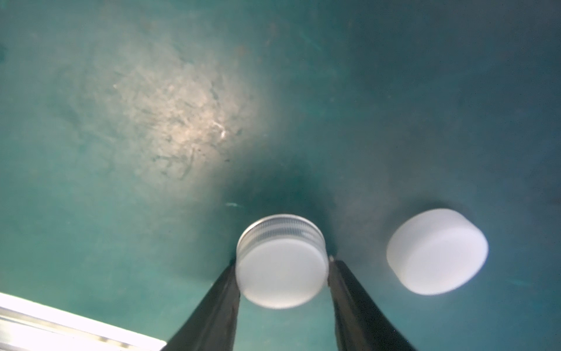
What is the white bottle cap @ (281, 263)'s position relative to the fingertips, in the tool frame (meters)?
Left by 0.000 m, up by 0.019 m, back by 0.009 m.
